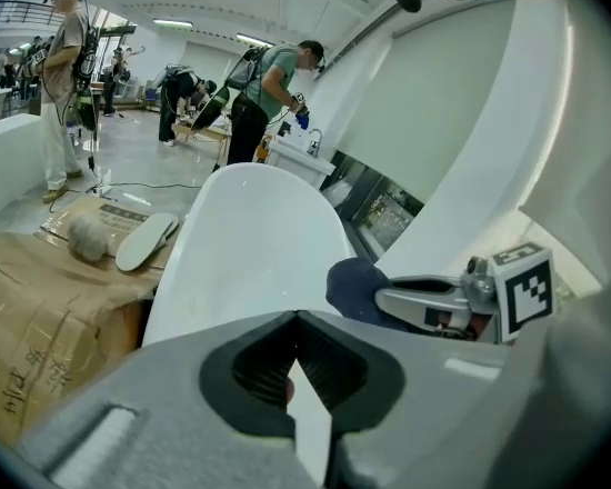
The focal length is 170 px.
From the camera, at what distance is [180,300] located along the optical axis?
36.0 centimetres

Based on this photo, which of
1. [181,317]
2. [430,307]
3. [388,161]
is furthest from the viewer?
[388,161]

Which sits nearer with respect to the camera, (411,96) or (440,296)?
(440,296)

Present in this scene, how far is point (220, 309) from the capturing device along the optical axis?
2.442 feet

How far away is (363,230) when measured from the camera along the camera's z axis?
1434 millimetres

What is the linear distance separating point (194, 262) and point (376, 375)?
57.1cm

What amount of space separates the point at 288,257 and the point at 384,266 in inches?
21.37

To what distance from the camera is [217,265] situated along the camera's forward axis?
2.598ft

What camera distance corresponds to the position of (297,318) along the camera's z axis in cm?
10.1

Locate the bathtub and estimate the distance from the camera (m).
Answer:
(253, 240), 0.948 m

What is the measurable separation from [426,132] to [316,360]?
1.10m

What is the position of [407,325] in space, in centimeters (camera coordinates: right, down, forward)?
(11.7, 9.4, 17.0)

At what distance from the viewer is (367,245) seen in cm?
128.9

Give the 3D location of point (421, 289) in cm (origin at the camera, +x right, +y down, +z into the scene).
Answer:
(15.6, 6.2, 20.1)

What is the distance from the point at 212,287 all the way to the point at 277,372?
783 mm

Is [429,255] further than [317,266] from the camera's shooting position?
No

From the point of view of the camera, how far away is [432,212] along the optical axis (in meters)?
0.48

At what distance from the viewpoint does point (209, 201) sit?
0.57 m
